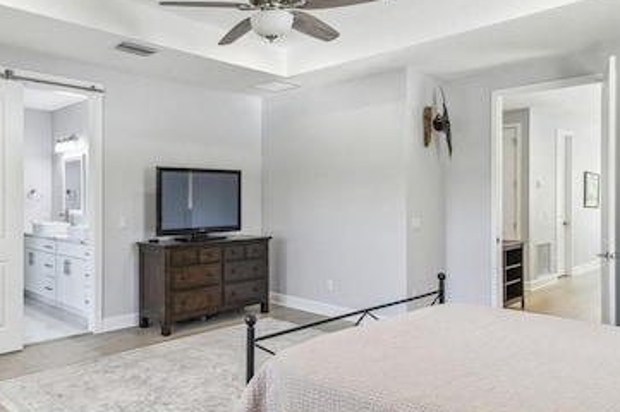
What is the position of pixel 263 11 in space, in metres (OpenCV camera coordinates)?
(-0.27, -1.07, 2.81)

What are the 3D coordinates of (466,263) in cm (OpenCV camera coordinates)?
(154, 60, 546)

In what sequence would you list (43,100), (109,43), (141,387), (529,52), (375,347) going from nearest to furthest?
1. (375,347)
2. (141,387)
3. (109,43)
4. (529,52)
5. (43,100)

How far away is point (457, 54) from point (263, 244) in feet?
8.68

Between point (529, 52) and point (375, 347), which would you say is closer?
point (375, 347)

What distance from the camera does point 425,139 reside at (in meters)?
5.30

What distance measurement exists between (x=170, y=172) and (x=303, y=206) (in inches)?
65.5

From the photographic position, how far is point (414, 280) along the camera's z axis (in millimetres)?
5190

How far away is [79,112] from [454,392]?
18.8ft

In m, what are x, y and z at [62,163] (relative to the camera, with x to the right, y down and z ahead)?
(-3.40, -0.58, 6.50)

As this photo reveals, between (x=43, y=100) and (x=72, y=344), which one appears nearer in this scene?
(x=72, y=344)

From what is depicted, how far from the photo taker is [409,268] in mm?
5116

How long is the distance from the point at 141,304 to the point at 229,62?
2531 millimetres

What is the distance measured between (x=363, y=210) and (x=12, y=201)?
11.1ft

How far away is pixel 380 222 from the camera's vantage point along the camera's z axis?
528 cm

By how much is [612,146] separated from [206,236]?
364 centimetres

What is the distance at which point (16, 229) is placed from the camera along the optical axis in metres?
3.92

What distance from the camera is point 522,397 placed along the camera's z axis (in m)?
1.72

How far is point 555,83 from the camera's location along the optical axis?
15.9 feet

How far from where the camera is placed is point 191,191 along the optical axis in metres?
5.18

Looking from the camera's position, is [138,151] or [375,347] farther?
[138,151]

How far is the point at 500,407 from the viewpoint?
1635 mm

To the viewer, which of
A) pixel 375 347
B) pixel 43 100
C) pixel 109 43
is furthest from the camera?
pixel 43 100
